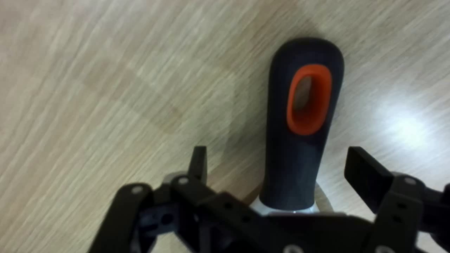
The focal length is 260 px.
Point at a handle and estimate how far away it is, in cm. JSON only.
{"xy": [308, 56], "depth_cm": 12.3}
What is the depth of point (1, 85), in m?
0.150
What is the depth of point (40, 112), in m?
0.161
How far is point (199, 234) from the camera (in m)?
0.099
